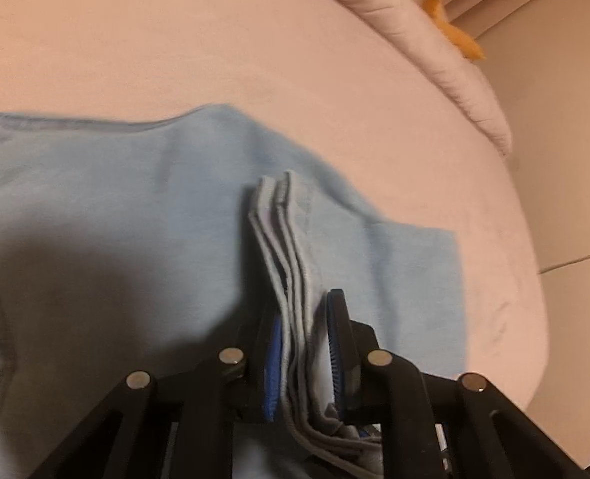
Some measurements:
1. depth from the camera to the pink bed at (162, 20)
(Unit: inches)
6.6 in.
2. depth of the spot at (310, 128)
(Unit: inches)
8.9 in.
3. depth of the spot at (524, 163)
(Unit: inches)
38.1 in.
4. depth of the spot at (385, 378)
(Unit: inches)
2.8 in.
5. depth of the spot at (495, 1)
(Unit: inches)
35.2 in.
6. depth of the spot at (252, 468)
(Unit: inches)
4.3 in.
